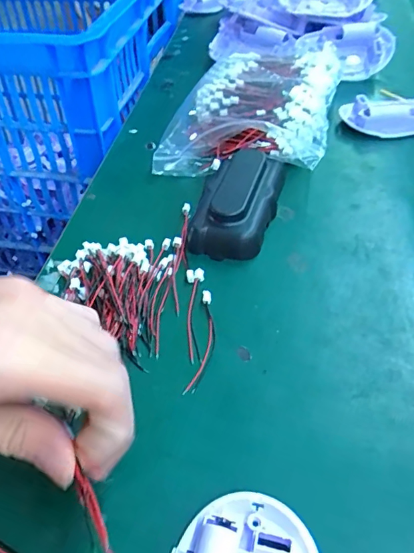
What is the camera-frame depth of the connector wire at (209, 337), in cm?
26.5
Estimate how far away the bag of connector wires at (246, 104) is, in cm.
41.2
